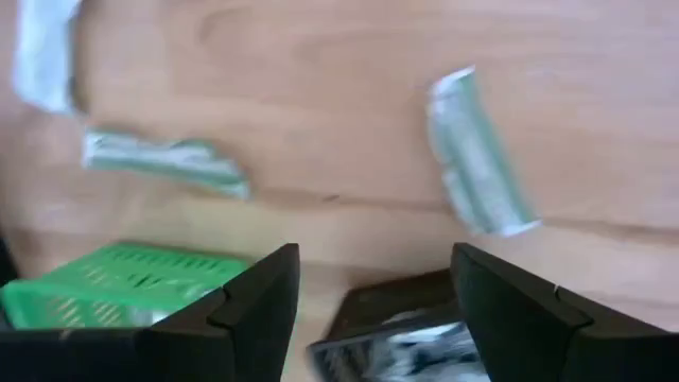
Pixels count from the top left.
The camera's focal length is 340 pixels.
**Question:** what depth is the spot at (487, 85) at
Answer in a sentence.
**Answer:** From where the picture was taken, the spot at (487, 85) is about 0.155 m away.

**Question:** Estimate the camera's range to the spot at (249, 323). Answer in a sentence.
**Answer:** In this image, the depth of the spot at (249, 323) is roughly 0.066 m.

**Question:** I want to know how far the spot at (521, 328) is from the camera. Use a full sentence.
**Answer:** The distance from the camera to the spot at (521, 328) comes out to 0.070 m.

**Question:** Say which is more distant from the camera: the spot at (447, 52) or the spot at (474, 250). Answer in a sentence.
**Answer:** Given the spot at (447, 52) and the spot at (474, 250), the farther one from the lens is the spot at (447, 52).

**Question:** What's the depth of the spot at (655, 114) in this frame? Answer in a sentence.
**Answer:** From the lens, the spot at (655, 114) is about 0.156 m away.

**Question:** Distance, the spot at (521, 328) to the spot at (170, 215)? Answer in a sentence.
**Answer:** Measured point to point, the spot at (521, 328) and the spot at (170, 215) are 0.190 m apart.

